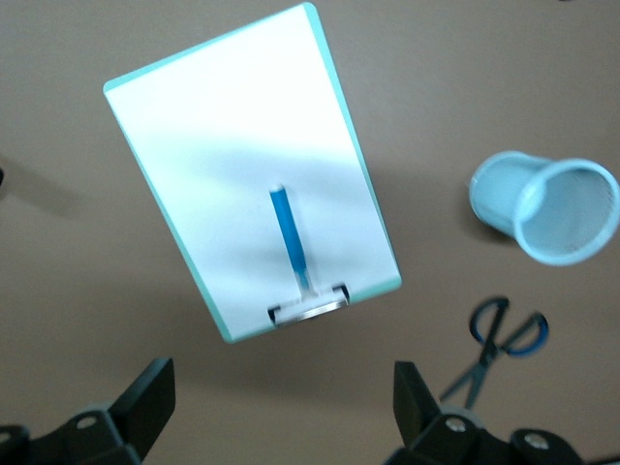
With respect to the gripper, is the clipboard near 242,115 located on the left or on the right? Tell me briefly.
left
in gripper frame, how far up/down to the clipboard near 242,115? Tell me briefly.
You'd move 153 mm up.
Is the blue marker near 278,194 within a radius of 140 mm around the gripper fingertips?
No.
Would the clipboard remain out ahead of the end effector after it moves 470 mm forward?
No.
